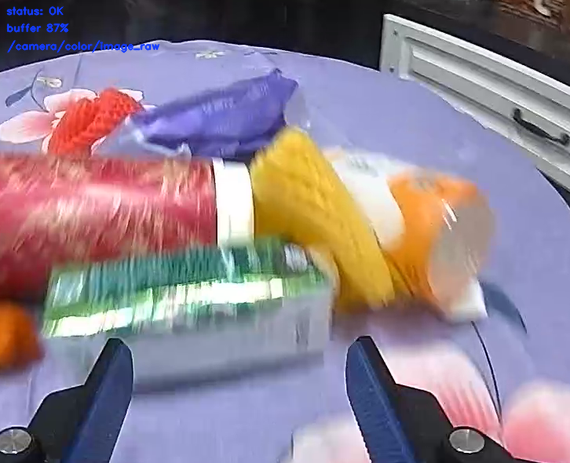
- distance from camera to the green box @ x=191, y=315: 183 millimeters
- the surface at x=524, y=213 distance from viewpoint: 329 millimeters
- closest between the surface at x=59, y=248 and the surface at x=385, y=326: the surface at x=59, y=248
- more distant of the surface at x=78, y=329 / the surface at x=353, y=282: the surface at x=353, y=282
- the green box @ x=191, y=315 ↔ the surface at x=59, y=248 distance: 73 millimeters
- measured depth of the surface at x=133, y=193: 216 millimeters
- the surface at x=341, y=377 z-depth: 216 millimeters
